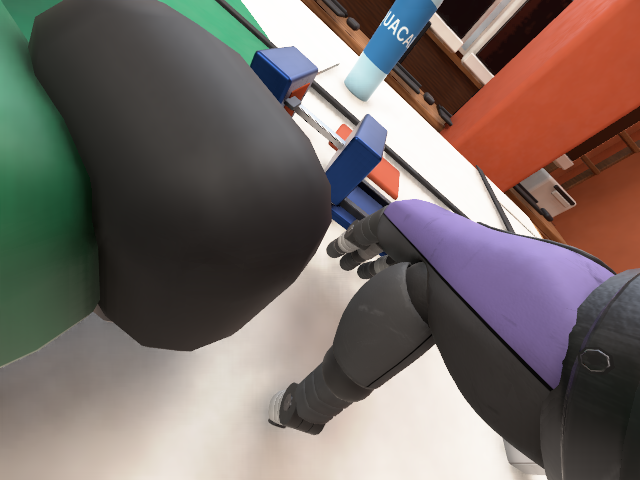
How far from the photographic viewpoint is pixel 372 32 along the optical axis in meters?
2.512

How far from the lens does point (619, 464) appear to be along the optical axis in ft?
0.106

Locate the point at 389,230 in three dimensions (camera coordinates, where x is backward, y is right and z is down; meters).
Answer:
(-0.110, 0.031, -0.004)

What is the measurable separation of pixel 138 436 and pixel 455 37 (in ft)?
7.780

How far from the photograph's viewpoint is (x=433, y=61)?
2525 millimetres

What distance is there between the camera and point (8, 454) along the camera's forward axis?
0.086m

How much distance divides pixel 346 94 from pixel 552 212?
266.6 centimetres

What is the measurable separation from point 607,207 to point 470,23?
2114 millimetres

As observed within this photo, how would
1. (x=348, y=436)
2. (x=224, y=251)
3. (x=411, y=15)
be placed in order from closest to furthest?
(x=224, y=251), (x=348, y=436), (x=411, y=15)

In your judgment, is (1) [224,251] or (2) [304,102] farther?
(2) [304,102]

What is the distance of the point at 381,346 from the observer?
8.0cm

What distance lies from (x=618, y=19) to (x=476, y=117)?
551mm

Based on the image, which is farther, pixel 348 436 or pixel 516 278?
pixel 348 436

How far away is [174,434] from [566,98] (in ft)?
5.962

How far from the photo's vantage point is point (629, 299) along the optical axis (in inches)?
1.54

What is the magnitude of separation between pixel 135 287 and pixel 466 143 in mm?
1717

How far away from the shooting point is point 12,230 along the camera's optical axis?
1.48 inches

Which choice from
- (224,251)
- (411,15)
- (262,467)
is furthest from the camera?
(411,15)

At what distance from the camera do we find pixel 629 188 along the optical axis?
2239 millimetres

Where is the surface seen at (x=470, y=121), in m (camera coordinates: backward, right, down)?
(-1.442, 0.872, -0.686)

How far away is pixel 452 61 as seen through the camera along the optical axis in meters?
2.487

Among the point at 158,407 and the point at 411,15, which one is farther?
the point at 411,15

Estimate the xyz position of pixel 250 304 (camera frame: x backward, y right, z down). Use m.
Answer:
(-0.064, -0.018, 0.017)
